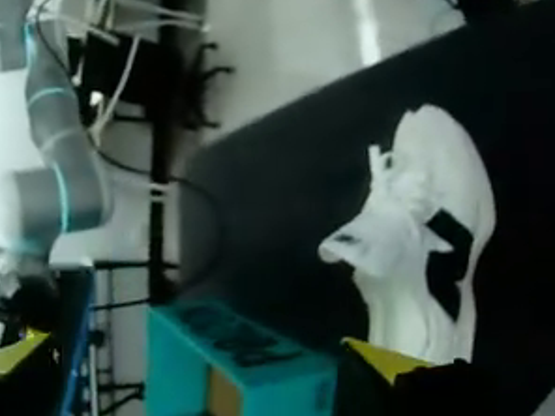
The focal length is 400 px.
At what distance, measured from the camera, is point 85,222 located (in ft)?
1.707

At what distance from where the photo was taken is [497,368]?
13.29 inches

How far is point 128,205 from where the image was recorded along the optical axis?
3.097 m

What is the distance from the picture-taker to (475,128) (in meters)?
0.381

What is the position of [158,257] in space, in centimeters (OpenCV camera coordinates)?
(-99.6, 42.7, 322.4)

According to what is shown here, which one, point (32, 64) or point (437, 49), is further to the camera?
point (32, 64)

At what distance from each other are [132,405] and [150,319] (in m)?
2.889

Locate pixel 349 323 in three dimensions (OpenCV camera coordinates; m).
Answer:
(0.103, 0.157, 0.524)

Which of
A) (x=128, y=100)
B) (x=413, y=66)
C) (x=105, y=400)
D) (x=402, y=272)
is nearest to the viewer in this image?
(x=402, y=272)

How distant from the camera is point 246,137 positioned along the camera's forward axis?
0.779 meters

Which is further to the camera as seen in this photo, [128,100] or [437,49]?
[128,100]

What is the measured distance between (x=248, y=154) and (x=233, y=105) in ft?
5.553

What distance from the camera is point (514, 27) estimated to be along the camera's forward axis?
32.9 cm

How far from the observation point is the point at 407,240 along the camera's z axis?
1.109 feet

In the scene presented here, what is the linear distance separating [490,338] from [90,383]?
286.9 cm

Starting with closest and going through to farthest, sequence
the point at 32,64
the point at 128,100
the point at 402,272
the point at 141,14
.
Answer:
the point at 402,272
the point at 32,64
the point at 128,100
the point at 141,14

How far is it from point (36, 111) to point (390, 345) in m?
0.583

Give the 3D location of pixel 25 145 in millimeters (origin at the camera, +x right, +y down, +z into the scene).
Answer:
(-1976, -499, 2651)

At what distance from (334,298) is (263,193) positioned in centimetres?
25.3

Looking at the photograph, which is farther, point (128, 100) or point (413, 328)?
point (128, 100)

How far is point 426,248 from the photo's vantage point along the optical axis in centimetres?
34.3

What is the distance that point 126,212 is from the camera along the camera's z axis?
3079 mm

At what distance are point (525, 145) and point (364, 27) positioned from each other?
134.5cm
